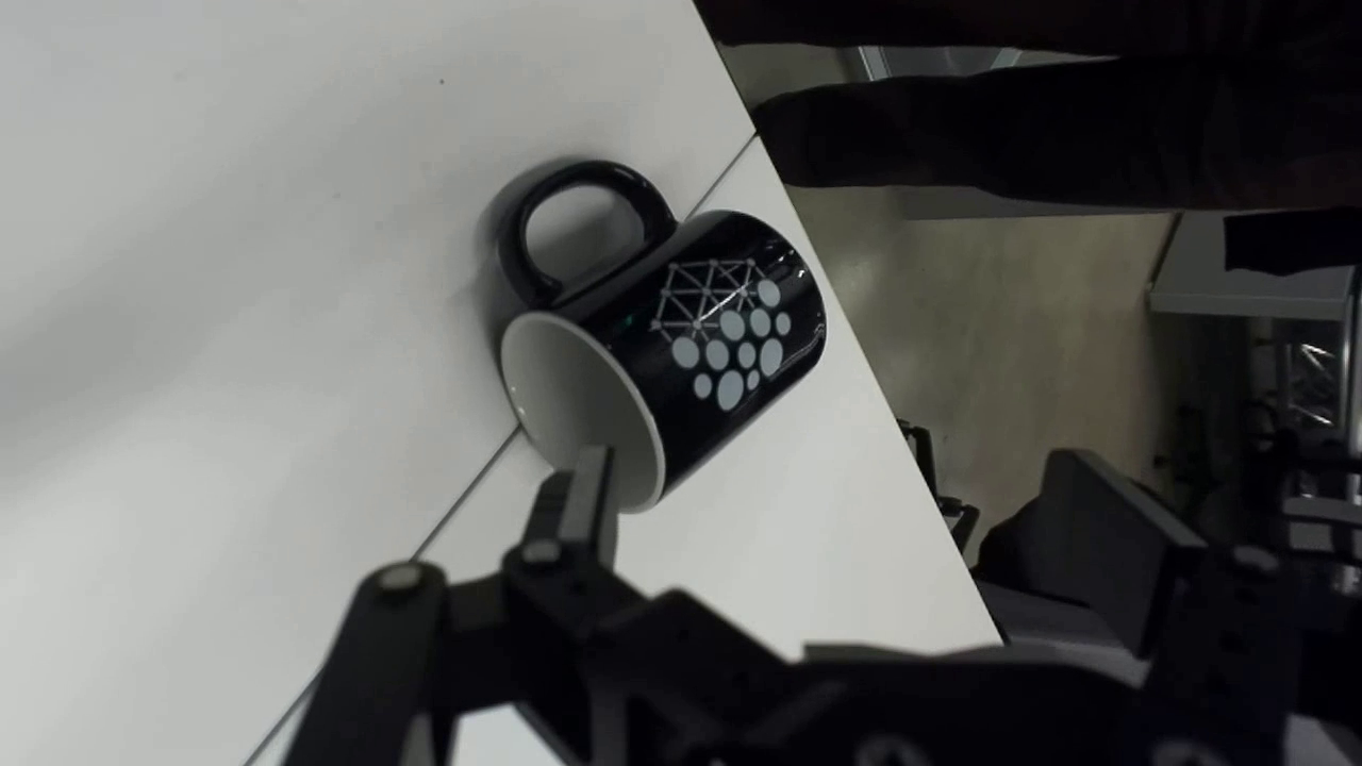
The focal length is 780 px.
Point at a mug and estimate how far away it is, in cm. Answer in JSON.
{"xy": [654, 354], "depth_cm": 24.2}
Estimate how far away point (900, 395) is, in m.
2.111
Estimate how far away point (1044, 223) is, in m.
2.713
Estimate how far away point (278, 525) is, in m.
0.250
